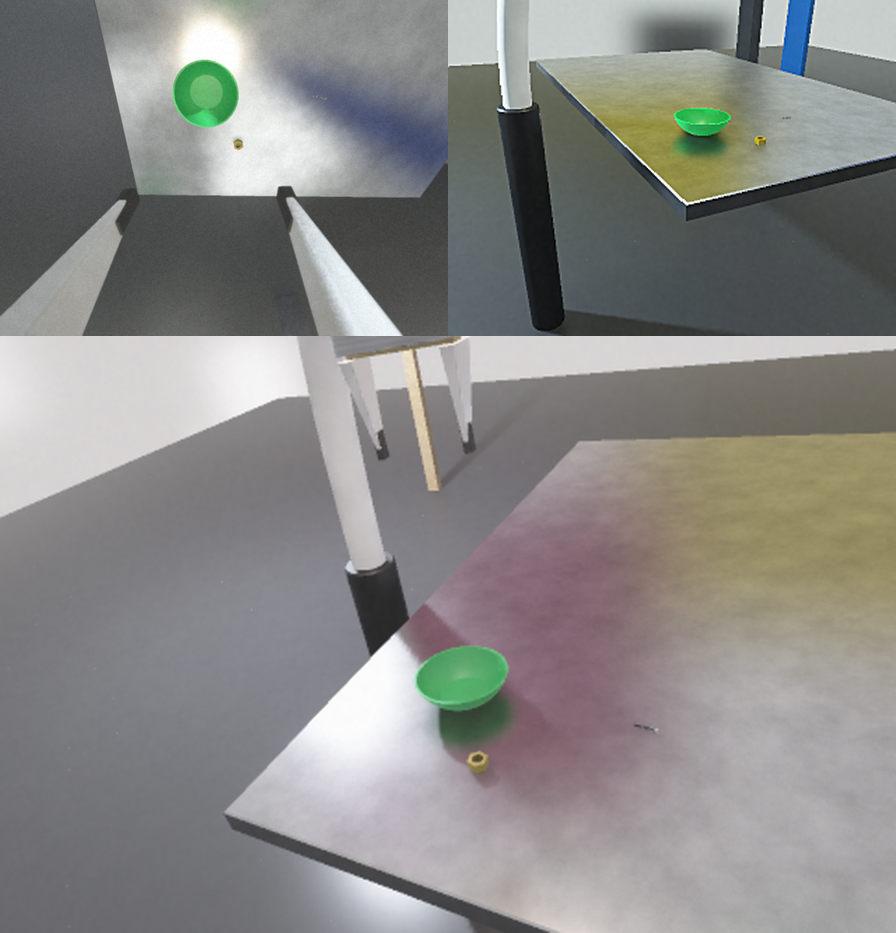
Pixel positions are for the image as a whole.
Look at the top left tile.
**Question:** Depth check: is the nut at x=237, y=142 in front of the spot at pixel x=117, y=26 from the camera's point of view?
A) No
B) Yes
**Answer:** A

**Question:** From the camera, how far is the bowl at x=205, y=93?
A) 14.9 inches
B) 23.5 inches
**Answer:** A

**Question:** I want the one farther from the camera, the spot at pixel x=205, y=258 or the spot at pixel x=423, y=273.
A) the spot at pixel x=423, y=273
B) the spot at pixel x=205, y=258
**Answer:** A

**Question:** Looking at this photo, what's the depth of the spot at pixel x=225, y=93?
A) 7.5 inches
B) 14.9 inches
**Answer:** B

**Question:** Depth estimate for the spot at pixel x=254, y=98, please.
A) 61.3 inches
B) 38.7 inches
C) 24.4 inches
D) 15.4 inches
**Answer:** D

